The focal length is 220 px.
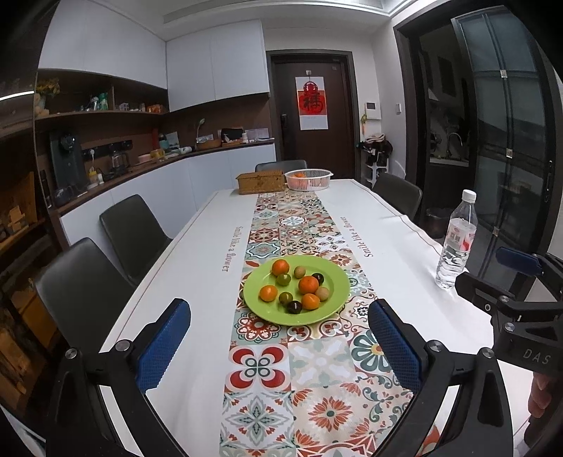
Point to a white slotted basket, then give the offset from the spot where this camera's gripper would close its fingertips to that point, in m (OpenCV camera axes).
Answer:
(309, 179), offset (0.155, -0.337, 0.944)

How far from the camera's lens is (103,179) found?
114.7 centimetres

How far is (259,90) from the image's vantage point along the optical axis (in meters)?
1.678

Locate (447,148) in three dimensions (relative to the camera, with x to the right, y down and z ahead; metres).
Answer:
(2.268, -1.220, 2.057)

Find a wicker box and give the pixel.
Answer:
(260, 182)

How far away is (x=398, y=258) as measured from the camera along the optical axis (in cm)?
51.6

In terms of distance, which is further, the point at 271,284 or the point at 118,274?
the point at 118,274

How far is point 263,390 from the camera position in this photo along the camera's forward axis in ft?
0.861

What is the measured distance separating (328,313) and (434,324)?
0.218 meters

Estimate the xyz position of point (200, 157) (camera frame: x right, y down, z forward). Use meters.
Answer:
(-0.784, -0.814, 1.963)

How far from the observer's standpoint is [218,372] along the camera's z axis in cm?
29.2

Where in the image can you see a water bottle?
(456, 241)

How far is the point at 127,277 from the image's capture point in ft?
2.945

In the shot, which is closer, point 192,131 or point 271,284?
point 271,284

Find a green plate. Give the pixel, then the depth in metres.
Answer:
[331, 302], 0.394 metres

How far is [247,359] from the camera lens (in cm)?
31.6

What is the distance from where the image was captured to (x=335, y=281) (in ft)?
1.476

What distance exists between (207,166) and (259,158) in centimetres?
53.9

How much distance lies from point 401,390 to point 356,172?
250.3 centimetres

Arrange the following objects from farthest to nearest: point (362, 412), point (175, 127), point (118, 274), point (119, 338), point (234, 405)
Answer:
point (175, 127) > point (118, 274) > point (119, 338) > point (234, 405) > point (362, 412)

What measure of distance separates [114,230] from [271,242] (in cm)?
83.0
